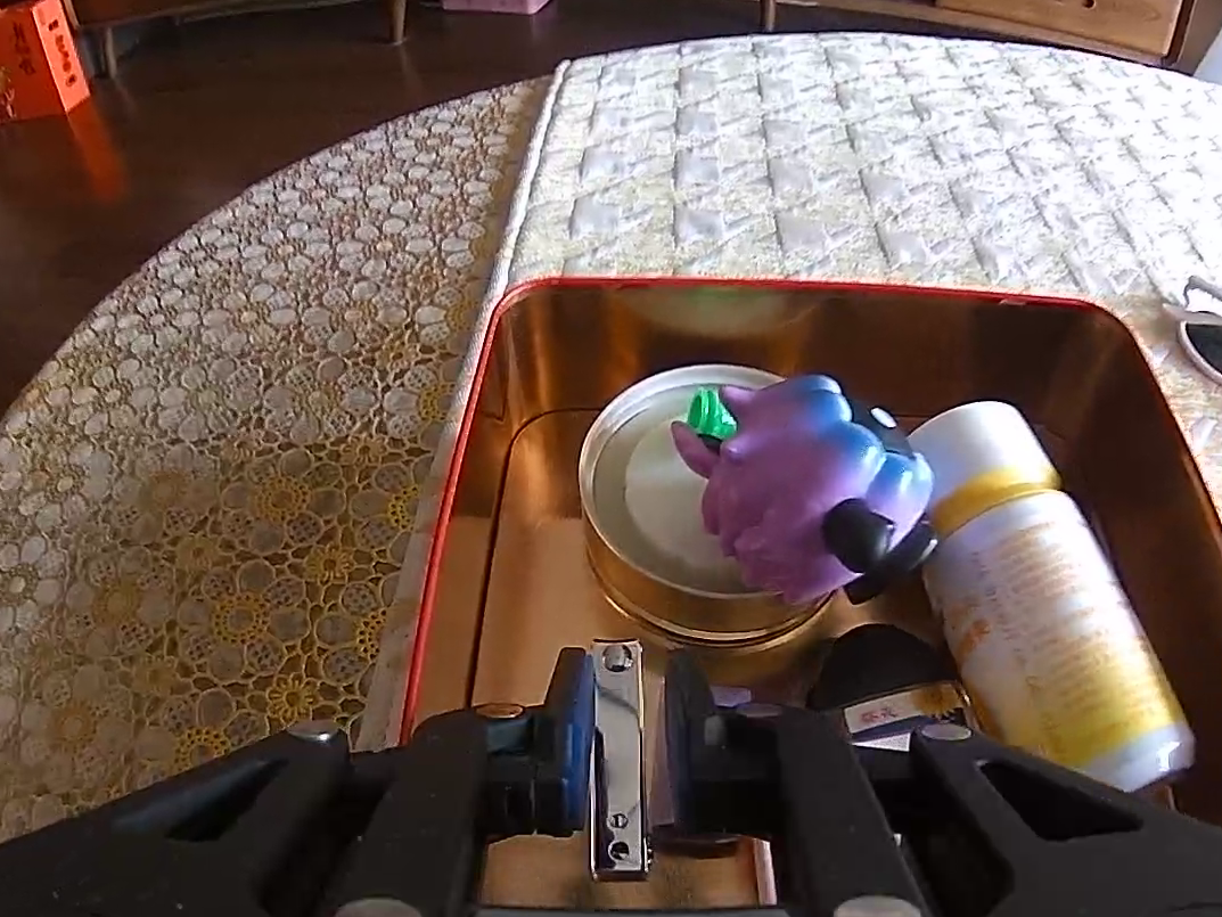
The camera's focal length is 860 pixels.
- Let me know the depth of the purple toy @ (818, 490). Give it in inches. Answer in a sentence.
- The depth of the purple toy @ (818, 490) is 6.5 inches.
- The purple toy @ (818, 490) width, in inches? Answer in a sentence.
- For the purple toy @ (818, 490), the width is 1.8 inches.
